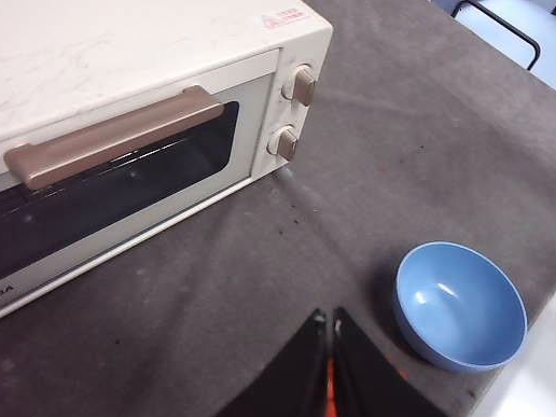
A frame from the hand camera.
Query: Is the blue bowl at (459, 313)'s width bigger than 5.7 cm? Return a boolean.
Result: true
